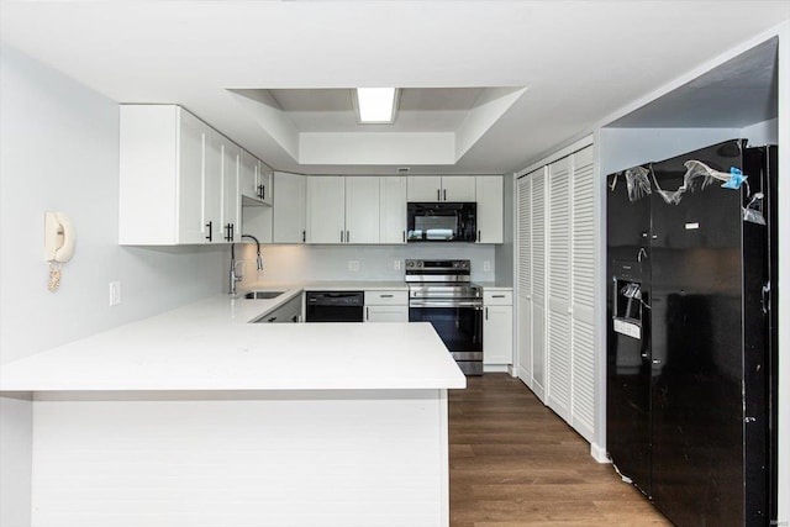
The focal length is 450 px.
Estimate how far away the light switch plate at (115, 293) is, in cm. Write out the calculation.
Edge pixels: (114, 281), (114, 305)
Real size across the view ≈ 12.3 cm
Size in pixels = 305 − 281 = 24 px
Distance from the camera = focal length × real size ÷ size in pixels = 450 × 12.3 ÷ 24 = 230.6 cm
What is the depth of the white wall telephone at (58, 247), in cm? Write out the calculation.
Edge pixels: (56, 212), (56, 291)
Real size across the view ≈ 31.5 cm
Size in pixels = 291 − 212 = 79 px
Distance from the camera = focal length × real size ÷ size in pixels = 450 × 31.5 ÷ 79 = 179.4 cm
